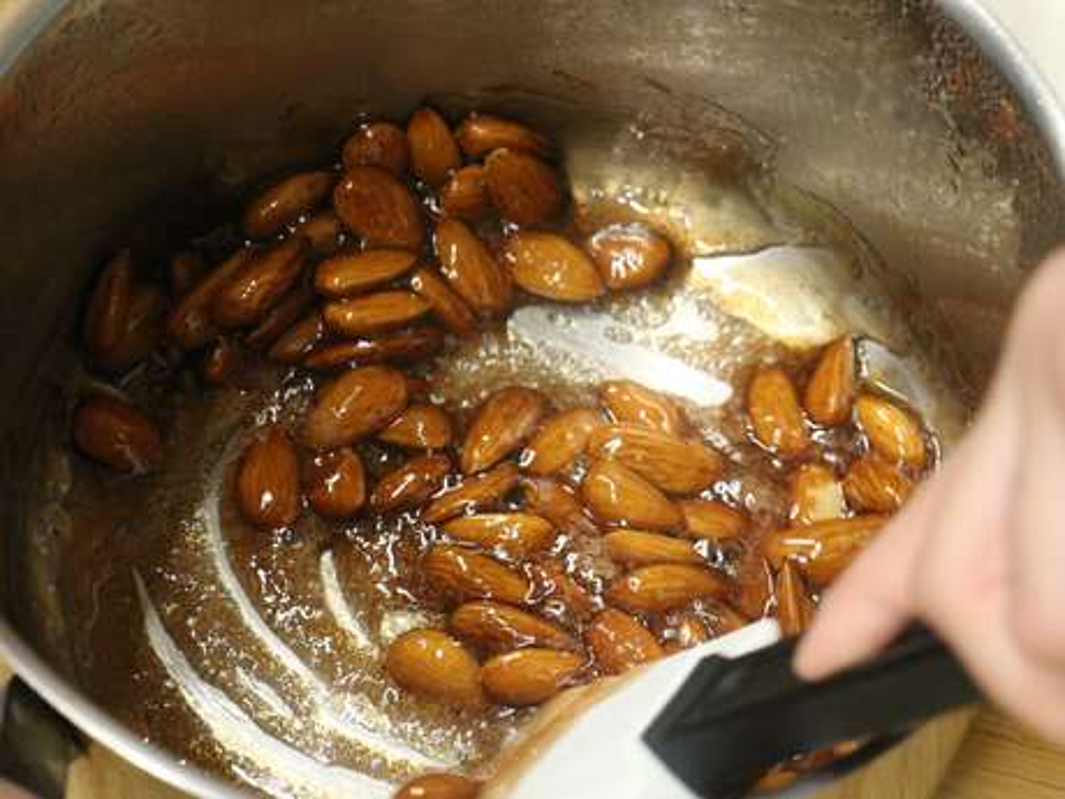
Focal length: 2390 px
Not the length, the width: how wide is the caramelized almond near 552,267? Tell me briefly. Around 1.2 cm across.
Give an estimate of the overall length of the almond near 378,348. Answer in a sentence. I'd say 2.7 cm.
